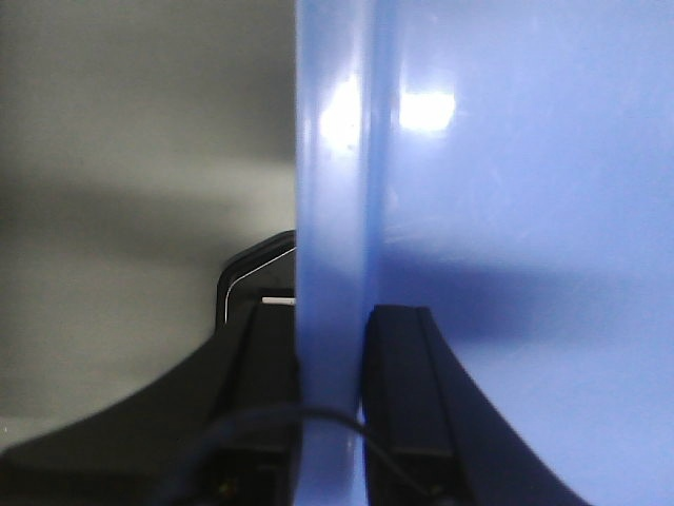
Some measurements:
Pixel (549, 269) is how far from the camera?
About 138mm.
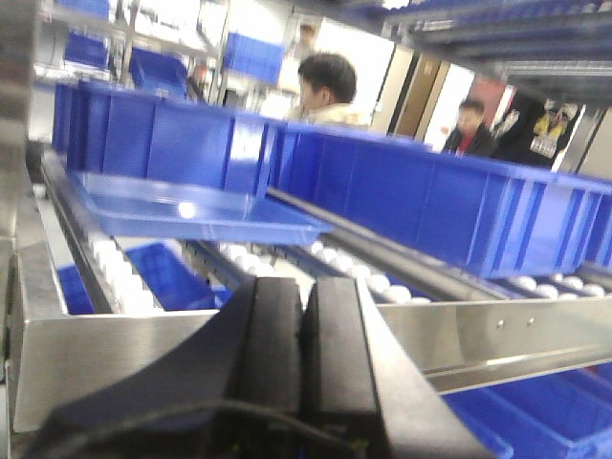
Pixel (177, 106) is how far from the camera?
About 799mm.
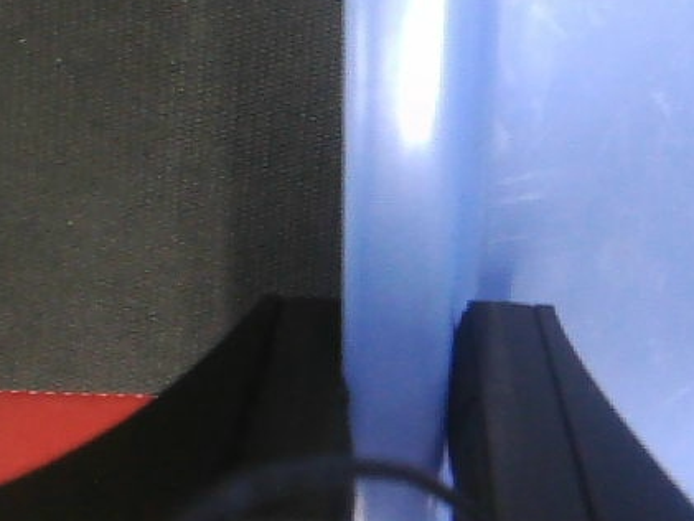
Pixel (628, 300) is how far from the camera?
About 159mm.
